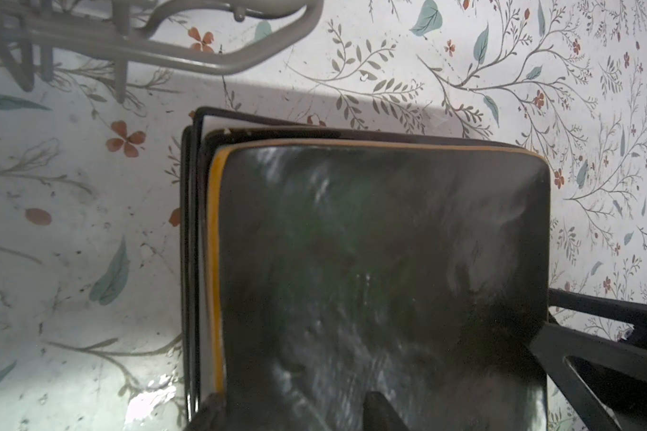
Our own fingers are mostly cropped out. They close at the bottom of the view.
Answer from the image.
<question>Hey, is the dish rack seen at 108,42 within 9.4 centimetres of your fingertips right now? (yes/no)</question>
<answer>No</answer>
